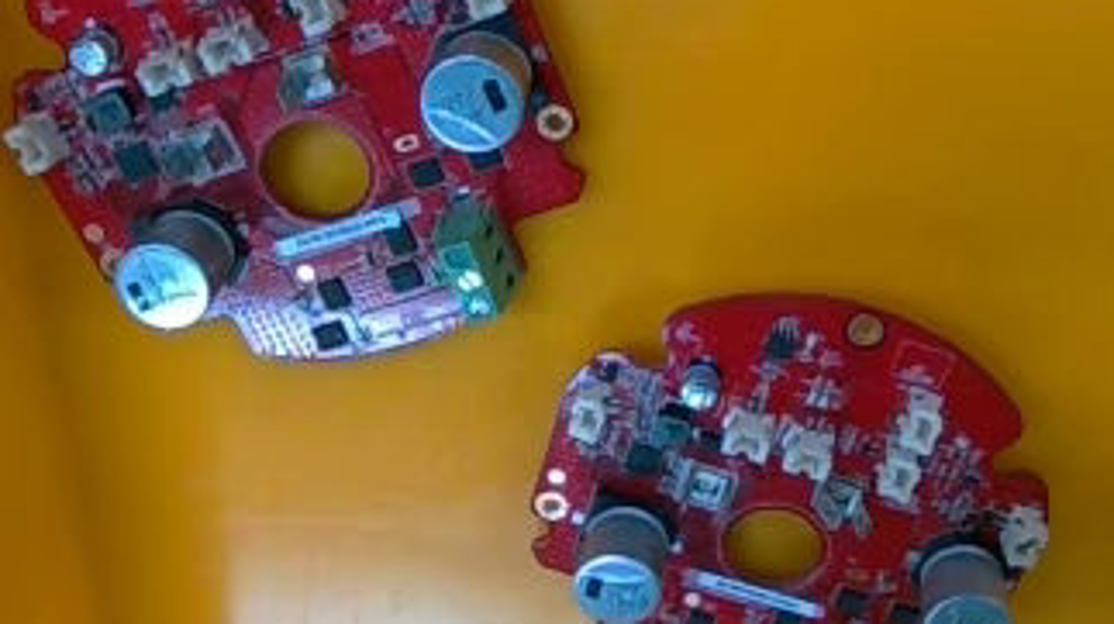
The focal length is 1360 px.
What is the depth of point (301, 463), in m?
0.26
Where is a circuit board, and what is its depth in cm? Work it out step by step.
Pixel: (184, 25)
Edge pixels: (56, 68), (561, 144)
Size in pixels = √((561 − 56)² + (144 − 68)²) = 511 px
True size ≈ 8.6 cm
Depth = focal length × true size / size in pixels = 1360 × 8.6 / 511 = 22.9 cm
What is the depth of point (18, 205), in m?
0.24
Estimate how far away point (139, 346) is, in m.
0.25
